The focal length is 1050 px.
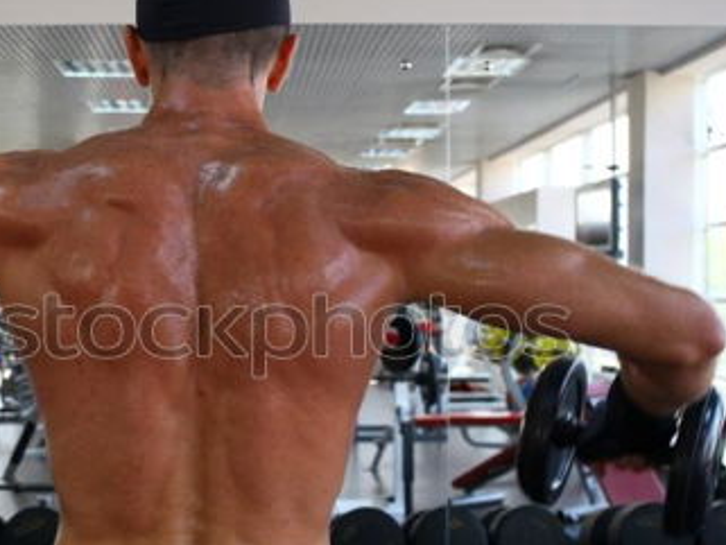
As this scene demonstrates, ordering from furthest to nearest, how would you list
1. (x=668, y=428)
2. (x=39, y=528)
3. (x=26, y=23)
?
1. (x=26, y=23)
2. (x=39, y=528)
3. (x=668, y=428)

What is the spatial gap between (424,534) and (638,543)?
527 mm

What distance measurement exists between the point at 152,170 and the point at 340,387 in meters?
0.28

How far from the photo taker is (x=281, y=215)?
99 centimetres

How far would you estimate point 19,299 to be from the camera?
99 centimetres

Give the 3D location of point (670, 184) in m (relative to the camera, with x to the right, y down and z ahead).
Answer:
(1.65, -0.47, 5.98)

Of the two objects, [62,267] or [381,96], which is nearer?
[62,267]

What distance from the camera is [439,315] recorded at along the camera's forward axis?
708 centimetres

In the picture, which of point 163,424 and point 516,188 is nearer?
point 163,424

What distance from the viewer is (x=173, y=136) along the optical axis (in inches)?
40.8

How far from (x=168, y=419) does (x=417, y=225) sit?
0.30m

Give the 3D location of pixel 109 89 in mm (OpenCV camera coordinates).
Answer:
(-1367, -989, 5581)

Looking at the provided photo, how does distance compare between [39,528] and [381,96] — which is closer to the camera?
[39,528]

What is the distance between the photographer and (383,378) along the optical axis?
7.75 metres

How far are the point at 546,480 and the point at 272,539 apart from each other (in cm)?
38

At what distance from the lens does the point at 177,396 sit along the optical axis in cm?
96

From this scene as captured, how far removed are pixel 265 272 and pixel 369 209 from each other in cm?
12

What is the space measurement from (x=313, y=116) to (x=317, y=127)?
0.26m

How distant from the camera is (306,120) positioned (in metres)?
6.08

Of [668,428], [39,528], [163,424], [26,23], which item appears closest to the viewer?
[163,424]

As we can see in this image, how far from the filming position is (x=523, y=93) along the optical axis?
5.56 m

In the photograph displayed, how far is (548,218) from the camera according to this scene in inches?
225

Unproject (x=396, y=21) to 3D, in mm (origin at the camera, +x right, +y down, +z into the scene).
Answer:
(97, -775, 3331)
